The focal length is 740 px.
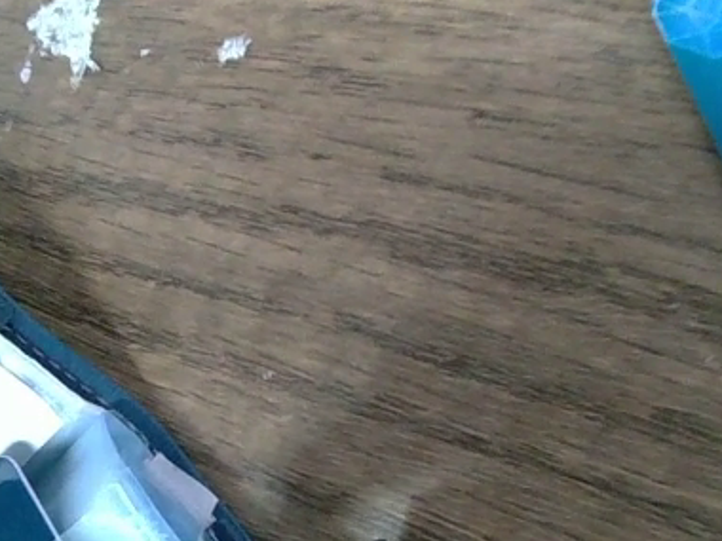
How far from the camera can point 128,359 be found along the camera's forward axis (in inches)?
4.42

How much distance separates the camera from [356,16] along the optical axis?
10.3 cm

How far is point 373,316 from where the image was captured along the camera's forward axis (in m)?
0.100

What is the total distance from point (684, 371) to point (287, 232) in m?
0.053

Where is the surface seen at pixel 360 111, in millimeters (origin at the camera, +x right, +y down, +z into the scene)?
(0, -21, 102)

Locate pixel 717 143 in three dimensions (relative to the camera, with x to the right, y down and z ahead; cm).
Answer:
(3.9, -1.4, 8.7)

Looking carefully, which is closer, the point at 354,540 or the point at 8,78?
the point at 354,540

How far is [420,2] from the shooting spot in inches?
3.94

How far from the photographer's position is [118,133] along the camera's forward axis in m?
0.114

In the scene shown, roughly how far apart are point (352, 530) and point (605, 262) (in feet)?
0.157

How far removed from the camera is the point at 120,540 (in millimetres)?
98

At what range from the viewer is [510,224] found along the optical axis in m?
0.095

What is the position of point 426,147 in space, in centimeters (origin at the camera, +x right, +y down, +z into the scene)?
(0.8, -1.6, 9.9)

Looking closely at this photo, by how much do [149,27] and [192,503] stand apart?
0.072 m

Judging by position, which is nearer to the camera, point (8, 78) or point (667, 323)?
point (667, 323)

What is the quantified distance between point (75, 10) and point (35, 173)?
0.027 m

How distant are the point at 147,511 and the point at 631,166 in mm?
76

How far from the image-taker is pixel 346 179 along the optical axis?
10.2cm

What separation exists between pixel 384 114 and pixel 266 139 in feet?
0.057

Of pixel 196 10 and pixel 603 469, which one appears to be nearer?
pixel 603 469

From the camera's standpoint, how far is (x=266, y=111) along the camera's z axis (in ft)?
0.349
